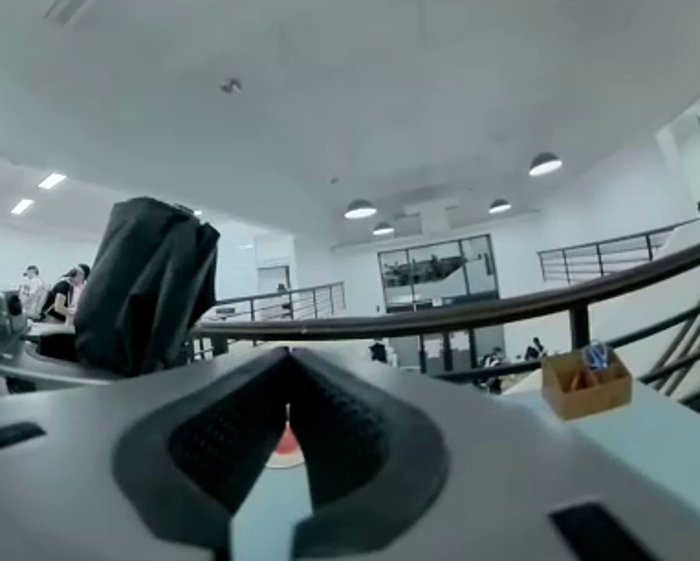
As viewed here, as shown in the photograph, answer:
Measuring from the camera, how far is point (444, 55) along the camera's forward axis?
2655 millimetres

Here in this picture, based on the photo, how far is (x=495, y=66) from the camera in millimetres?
2874

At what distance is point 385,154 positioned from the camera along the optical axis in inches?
188.08

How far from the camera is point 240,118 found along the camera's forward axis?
322.4cm

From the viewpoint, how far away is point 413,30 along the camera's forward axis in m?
2.22

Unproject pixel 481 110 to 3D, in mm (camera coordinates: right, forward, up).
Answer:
(2237, 3813, 2561)

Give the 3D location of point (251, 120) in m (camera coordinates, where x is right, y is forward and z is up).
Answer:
(-1.362, 3.307, 2.270)

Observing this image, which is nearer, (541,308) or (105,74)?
(541,308)

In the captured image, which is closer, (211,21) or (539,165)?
(211,21)

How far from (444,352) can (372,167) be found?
19.440 ft

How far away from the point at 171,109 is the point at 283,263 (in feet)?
12.89

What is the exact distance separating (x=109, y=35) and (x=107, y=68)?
0.33 meters

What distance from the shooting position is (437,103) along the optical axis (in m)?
3.56

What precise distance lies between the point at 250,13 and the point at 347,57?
1.25 m

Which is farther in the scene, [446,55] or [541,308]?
[446,55]

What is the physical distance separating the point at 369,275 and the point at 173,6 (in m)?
6.36

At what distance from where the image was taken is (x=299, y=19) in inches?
73.08

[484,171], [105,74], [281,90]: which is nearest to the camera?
[105,74]

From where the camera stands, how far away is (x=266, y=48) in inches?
83.58

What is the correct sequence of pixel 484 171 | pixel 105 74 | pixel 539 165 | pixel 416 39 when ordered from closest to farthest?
pixel 105 74
pixel 416 39
pixel 539 165
pixel 484 171

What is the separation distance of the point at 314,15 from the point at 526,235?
22.579 feet

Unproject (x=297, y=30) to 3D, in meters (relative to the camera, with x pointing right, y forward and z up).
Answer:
(-0.420, 1.987, 2.457)

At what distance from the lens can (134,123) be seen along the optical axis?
76.36 inches
